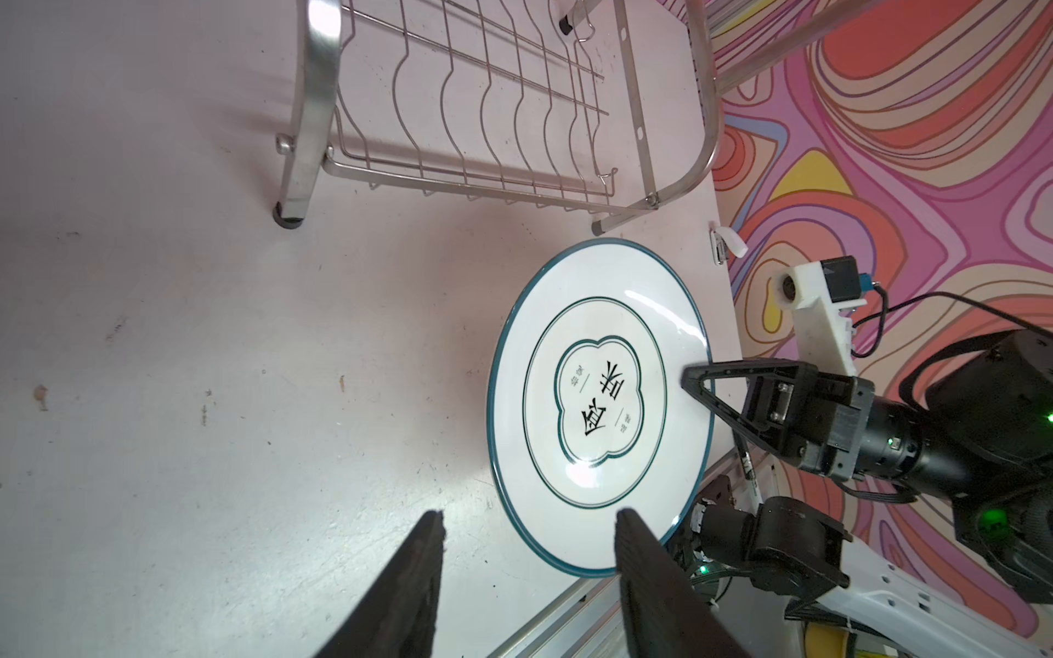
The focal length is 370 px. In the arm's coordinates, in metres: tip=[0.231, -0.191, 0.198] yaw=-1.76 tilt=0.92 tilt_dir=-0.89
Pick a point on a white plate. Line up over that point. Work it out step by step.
White plate: at (598, 430)
Where the gripper would land: (334, 455)
Gap right in the image ≈ 0.137 m
Gap up in the image ≈ 0.013 m
Image right, in the arm's axes = (cos(yaw), sin(yaw)) = (cos(-1.76), sin(-1.76)) = (-0.188, -0.982)
Image up, in the arm's axes = (-sin(yaw), cos(yaw)) = (0.982, -0.188)
Move = gap right * image right + gap up * image up = 0.137 * (-0.188, -0.982) + 0.013 * (0.982, -0.188) = (-0.013, -0.137) m
New position = tip + move = (0.231, -0.191) + (-0.013, -0.137) = (0.218, -0.328) m
Distance to move = sqrt((-0.013)^2 + (-0.137)^2) = 0.138 m
Already lined up (within 0.02 m)? 0.138 >= 0.02, so no
